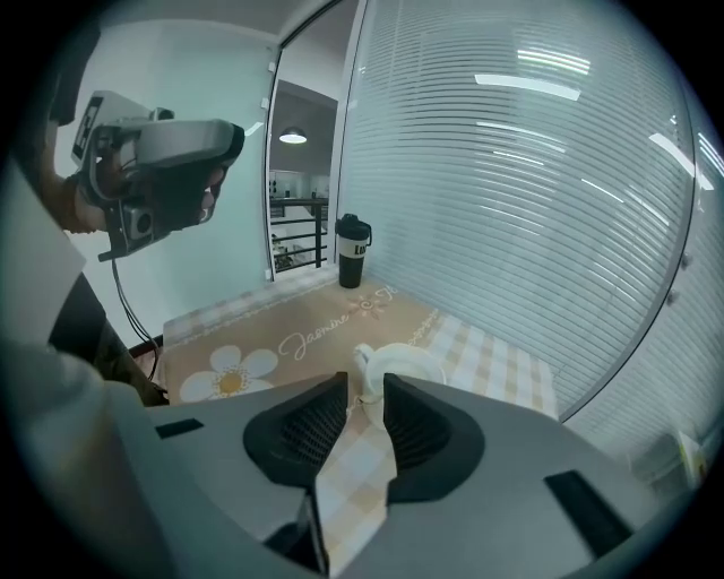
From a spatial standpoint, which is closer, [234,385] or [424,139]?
[234,385]

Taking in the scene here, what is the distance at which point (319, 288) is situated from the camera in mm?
504

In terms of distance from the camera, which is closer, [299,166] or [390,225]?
[390,225]

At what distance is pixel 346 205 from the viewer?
2.035 feet

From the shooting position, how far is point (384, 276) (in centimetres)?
59.5

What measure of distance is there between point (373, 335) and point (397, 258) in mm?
281

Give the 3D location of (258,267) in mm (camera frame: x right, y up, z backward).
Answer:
(-890, 178, -1310)

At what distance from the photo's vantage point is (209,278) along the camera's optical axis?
1.04 meters

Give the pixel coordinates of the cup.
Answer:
(405, 364)

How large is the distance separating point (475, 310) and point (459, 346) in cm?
13.1

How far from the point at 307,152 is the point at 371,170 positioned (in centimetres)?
500.6

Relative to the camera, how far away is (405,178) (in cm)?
44.9

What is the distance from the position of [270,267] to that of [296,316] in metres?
1.21

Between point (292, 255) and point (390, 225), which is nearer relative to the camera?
point (390, 225)

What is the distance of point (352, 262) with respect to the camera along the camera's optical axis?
19.31 inches

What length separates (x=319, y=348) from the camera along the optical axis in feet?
1.05

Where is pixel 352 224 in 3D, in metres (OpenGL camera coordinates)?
(-0.030, 0.170, -0.437)

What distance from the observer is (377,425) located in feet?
0.67
